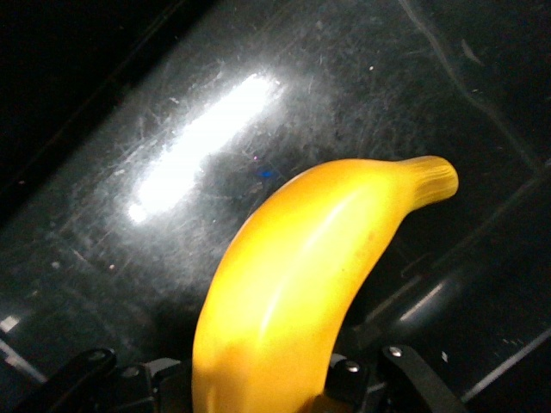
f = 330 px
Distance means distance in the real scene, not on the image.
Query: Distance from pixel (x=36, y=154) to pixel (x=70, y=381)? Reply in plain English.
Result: It comes to 9.7 centimetres.
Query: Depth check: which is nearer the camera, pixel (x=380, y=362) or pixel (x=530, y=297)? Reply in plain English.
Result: The nearer one is pixel (x=380, y=362).
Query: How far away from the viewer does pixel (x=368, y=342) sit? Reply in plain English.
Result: Estimated at 15.4 centimetres.
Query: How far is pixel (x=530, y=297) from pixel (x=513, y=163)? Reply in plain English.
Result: Approximately 6.3 centimetres.
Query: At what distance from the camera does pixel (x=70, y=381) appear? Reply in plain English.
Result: 9.0 centimetres from the camera.
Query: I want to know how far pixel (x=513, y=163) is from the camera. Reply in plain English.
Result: 14.3 centimetres from the camera.
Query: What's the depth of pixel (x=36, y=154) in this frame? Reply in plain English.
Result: The camera is 13.9 centimetres from pixel (x=36, y=154).
